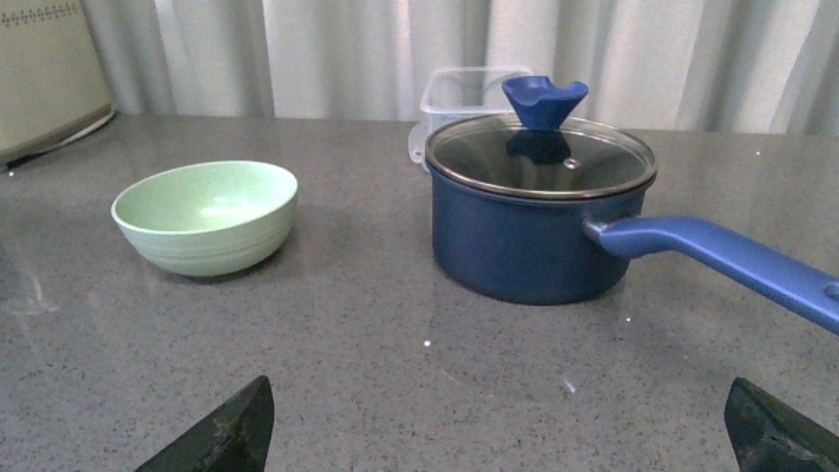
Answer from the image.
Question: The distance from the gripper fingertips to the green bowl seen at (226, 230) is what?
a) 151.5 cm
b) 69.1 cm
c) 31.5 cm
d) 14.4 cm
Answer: c

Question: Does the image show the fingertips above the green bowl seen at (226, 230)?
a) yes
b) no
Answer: b

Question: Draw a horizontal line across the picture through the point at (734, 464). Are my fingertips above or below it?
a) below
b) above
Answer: b

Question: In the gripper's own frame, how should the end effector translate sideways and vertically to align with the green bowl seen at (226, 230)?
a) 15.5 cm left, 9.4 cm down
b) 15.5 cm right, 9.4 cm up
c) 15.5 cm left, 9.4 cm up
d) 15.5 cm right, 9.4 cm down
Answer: a

